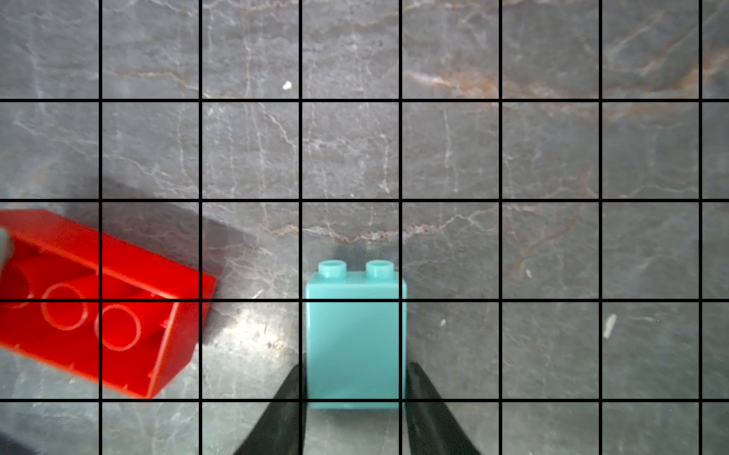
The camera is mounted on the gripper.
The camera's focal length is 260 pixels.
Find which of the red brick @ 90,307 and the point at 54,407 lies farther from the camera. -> point at 54,407
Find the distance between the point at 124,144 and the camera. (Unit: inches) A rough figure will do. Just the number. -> 4
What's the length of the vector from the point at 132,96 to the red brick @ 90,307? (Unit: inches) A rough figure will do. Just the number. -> 3
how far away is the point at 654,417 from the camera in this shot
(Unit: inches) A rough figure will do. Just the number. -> 4
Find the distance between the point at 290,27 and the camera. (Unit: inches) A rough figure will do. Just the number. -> 3
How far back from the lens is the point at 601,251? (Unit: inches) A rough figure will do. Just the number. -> 4
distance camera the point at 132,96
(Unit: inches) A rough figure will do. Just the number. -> 4
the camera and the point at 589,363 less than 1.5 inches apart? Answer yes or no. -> No.
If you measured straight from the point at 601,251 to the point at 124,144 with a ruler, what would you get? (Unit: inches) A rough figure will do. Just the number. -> 7
